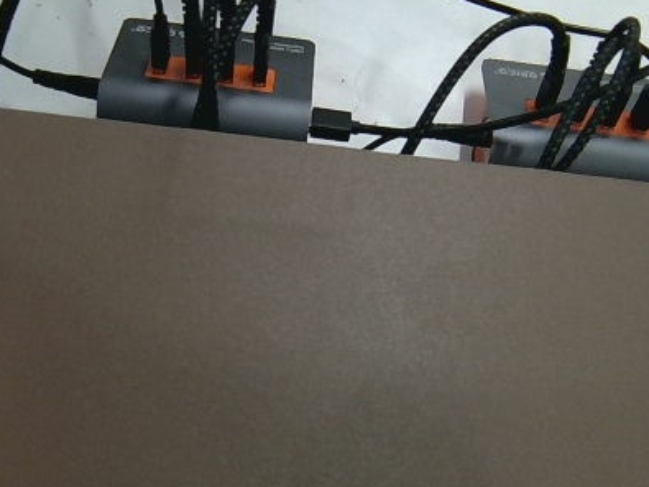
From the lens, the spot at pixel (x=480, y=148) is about 36.9 cm away.
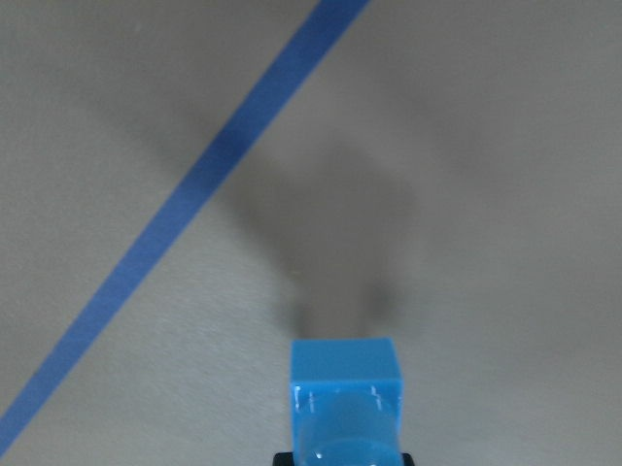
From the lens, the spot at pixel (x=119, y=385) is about 17.9 cm away.
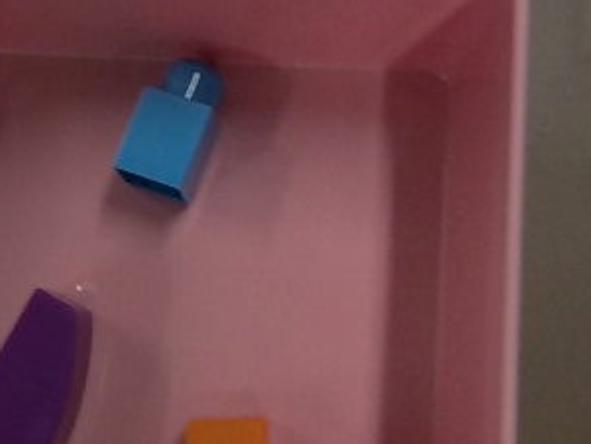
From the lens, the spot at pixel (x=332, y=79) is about 40.9 cm away.
